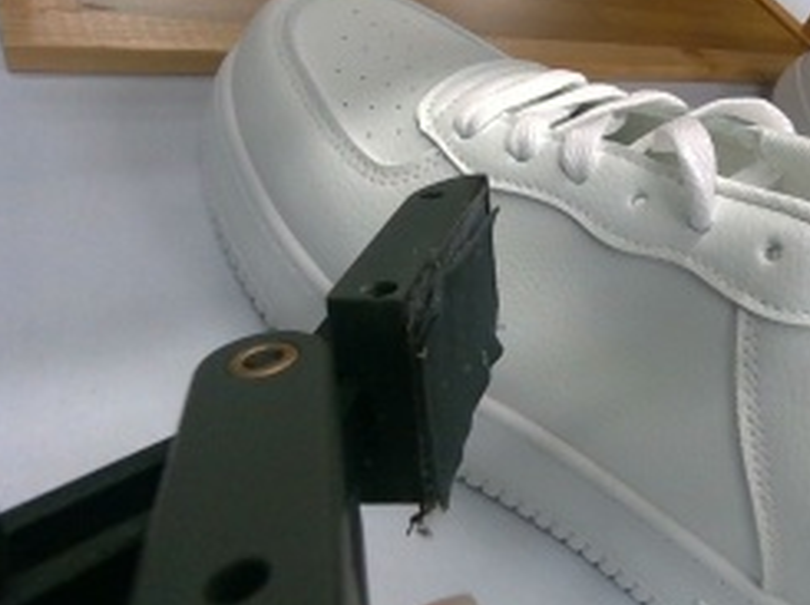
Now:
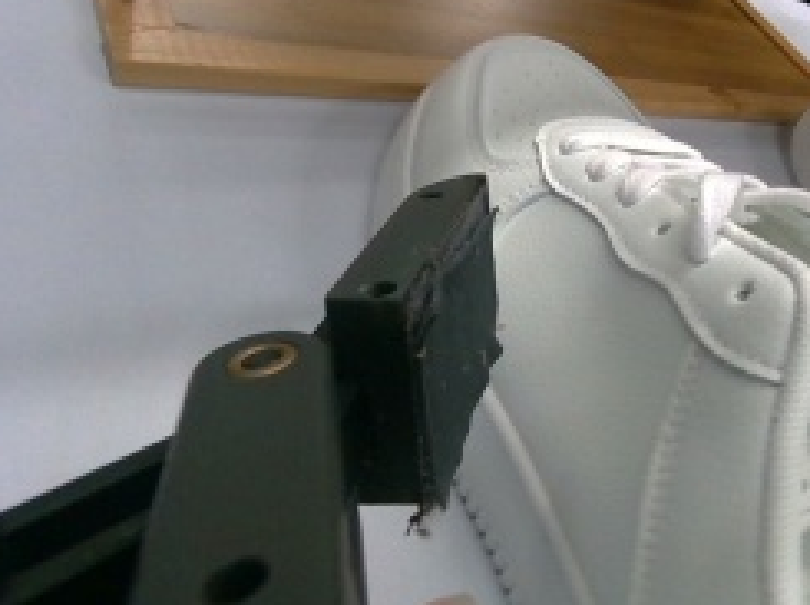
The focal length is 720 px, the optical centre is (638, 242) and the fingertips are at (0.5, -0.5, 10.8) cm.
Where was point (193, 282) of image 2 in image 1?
[91, 276]
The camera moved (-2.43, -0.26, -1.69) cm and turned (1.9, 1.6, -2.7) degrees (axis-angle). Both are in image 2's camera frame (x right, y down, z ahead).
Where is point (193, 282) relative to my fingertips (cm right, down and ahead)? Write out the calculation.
Same point in image 1: (91, 276)
Lens distortion: small
Corrected for the turn = (91, 276) rotated by (-1.9, -1.6, 2.7) degrees = (56, 274)
Parallax in x = 56 - 193 = -137 px
Pixels from centre = 56 - 638 = -582 px
Depth = (focal length * move right - pixels from centre * move ahead) / parallax = (720 * (-2.43) - (-582) * (-1.69)) / (-137) = (-1749.6 - 983.58) / (-137) = -2733.18 / (-137) = 20.0 cm
Right of the camera = (x - centre x) * depth / focal length = (193 - 638) * 20.0 / 720 = -12.4 cm
Down from the camera = (y - centre y) * depth / focal length = (282 - 242) * 20.0 / 720 = 1.1 cm
Offset = (right, down, depth) - fingertips = (-12.4, 1.1, 20.0) - (0.5, -0.5, 10.8) = (-12.9, 1.6, 9.2) cm
Would the fingertips close on that exact spot? no
